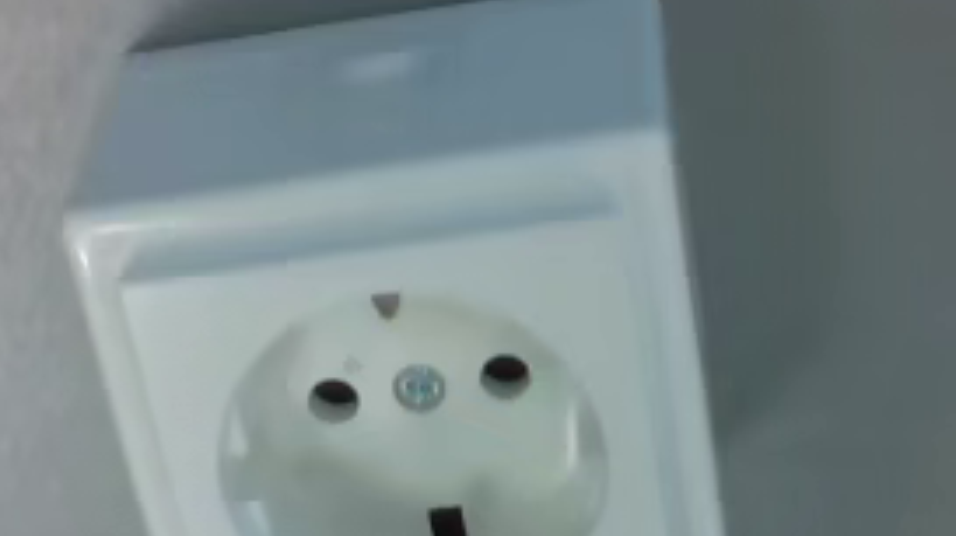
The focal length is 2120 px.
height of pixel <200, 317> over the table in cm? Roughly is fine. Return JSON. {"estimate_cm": 5}
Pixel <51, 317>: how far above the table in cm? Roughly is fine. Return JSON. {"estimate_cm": 0}
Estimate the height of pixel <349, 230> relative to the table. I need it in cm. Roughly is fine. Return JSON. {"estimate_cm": 5}
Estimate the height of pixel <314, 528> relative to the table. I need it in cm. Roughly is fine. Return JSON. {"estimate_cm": 4}
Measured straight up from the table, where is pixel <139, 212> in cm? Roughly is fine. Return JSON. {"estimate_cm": 5}
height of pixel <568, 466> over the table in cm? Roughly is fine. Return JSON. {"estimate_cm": 4}
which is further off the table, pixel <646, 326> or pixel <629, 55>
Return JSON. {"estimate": "pixel <646, 326>"}
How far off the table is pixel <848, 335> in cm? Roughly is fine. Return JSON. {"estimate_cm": 0}
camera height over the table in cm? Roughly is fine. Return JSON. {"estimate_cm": 24}
